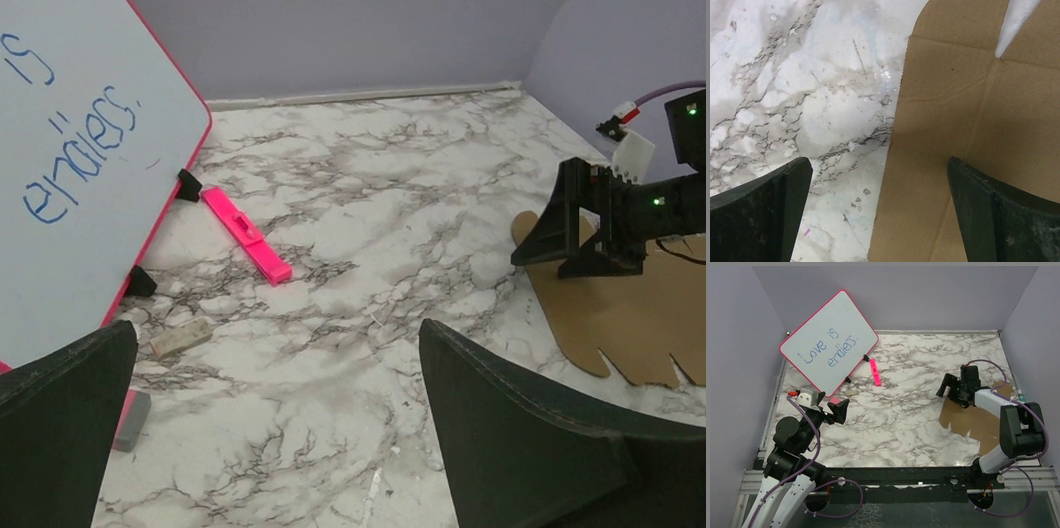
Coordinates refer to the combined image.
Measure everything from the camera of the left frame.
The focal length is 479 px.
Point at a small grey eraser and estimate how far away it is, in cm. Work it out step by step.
Position in the image: (135, 418)
Edges: (124, 451), (141, 392)
Size in the image = √((141 - 124)² + (451 - 392)²) = 61 px
Physical size ≈ 4.6 cm
Depth = focal length · physical size / size in the image = 479 · 4.6 / 61 = 36.1 cm
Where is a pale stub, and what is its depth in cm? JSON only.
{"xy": [181, 336], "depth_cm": 43.7}
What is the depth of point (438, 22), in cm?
78.4
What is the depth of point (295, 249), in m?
0.547
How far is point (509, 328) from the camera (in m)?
0.523
